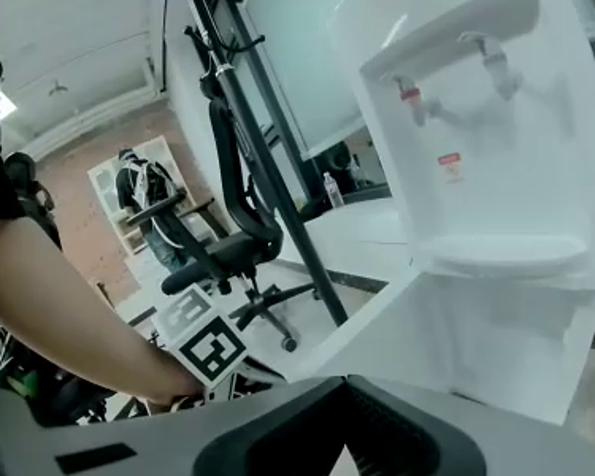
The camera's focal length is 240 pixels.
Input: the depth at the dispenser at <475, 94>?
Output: Approximately 8 inches.
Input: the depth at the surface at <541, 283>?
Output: Approximately 8 inches.
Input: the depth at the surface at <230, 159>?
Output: Approximately 38 inches.
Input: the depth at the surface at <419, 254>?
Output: Approximately 14 inches.
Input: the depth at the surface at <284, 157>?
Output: Approximately 72 inches.
